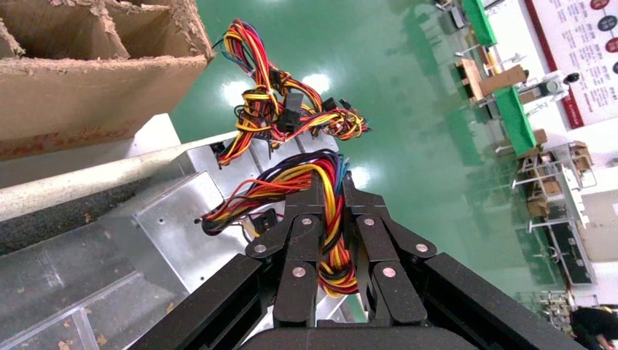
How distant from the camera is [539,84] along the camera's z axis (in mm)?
4282

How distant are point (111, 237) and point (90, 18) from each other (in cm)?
24.9

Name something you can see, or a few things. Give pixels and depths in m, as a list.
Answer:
- power supply (175, 227): 0.310 m

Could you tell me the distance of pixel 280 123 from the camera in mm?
340

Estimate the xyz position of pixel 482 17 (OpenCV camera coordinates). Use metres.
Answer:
(2.181, -2.050, 4.000)

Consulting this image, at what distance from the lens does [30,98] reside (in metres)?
0.296

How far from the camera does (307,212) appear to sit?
0.123 meters

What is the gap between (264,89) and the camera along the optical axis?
32.2 centimetres

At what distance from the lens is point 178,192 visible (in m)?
0.319

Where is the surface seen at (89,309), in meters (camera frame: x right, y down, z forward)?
(-0.247, 0.146, 0.350)

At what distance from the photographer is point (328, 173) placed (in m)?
0.159

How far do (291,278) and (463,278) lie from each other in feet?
0.157

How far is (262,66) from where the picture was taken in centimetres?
31.2

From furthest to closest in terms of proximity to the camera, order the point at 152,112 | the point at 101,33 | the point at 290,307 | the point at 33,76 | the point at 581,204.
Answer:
1. the point at 581,204
2. the point at 152,112
3. the point at 101,33
4. the point at 33,76
5. the point at 290,307

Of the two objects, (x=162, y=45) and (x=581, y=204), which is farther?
(x=581, y=204)

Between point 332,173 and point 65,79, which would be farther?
point 65,79

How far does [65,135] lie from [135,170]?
153 mm

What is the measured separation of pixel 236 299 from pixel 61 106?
0.362 metres
